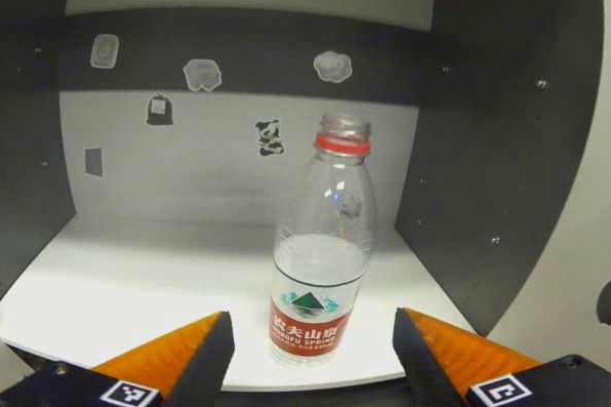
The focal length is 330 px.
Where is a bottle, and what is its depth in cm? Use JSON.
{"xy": [328, 219], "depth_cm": 17.6}
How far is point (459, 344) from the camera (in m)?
0.101
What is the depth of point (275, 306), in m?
0.199
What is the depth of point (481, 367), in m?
0.081
